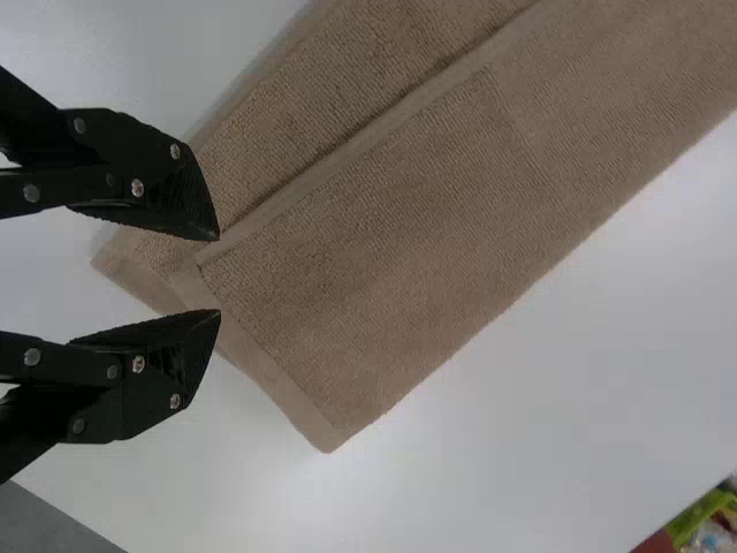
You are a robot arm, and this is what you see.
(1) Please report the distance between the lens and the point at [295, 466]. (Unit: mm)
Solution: Maybe 289 mm.
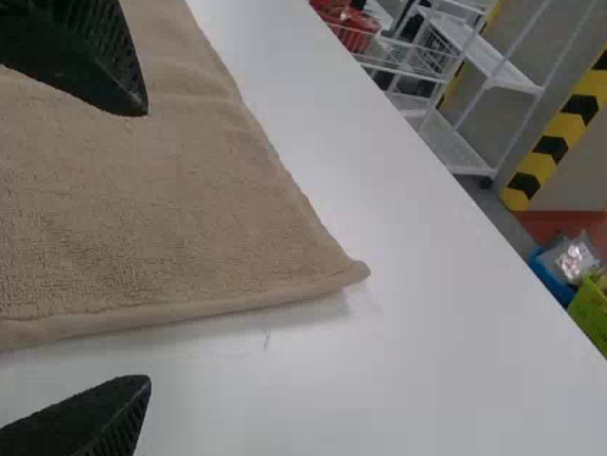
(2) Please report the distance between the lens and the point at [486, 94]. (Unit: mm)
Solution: Maybe 2304 mm.
